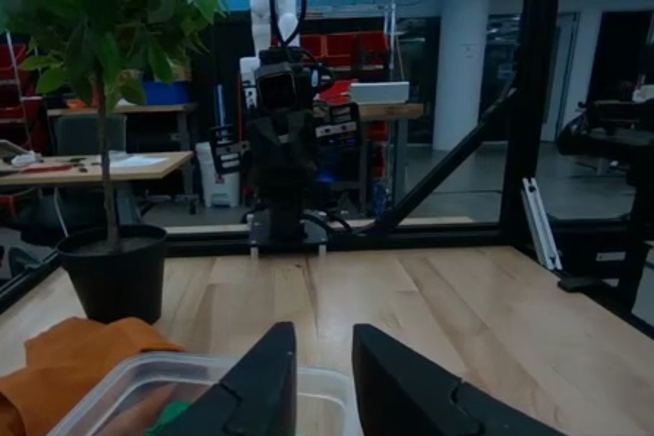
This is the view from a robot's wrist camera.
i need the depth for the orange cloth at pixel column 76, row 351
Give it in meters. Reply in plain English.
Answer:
Roughly 0.409 metres from the viewpoint.
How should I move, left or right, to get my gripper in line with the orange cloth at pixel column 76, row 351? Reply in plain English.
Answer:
Hmm, left.
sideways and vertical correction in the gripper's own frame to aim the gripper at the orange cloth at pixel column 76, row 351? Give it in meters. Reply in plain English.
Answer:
It's 0.190 metres to the left and 0.153 metres down in the gripper's frame.
